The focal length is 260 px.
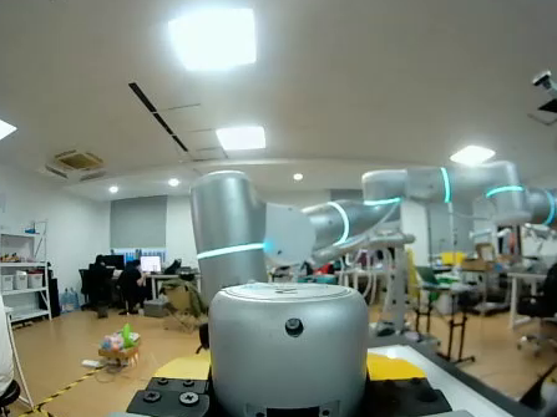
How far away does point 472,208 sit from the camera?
4.19 m

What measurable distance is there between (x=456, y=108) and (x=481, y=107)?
0.32 meters

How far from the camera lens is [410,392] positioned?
5.8cm

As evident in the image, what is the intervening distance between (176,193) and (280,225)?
5.39 m

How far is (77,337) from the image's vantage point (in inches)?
95.51

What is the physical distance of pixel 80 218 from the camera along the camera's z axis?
14.346 ft

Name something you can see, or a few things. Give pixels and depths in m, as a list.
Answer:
- probe [289, 381]: 0.061 m

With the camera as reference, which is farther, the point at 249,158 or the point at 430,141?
the point at 249,158

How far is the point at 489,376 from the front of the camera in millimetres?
1283

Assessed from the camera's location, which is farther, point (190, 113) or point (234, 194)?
point (190, 113)

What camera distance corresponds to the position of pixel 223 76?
2148 mm

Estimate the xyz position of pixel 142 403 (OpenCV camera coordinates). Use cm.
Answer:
(-4.2, 5.5, 5.4)

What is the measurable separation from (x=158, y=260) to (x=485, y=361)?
5.61 meters

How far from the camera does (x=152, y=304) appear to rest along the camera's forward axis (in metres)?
4.12

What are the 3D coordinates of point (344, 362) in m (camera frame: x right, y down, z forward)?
(0.019, 0.044, 0.065)

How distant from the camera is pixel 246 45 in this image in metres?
1.72

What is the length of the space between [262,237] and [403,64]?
2284 mm

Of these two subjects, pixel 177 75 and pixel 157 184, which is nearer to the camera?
pixel 177 75
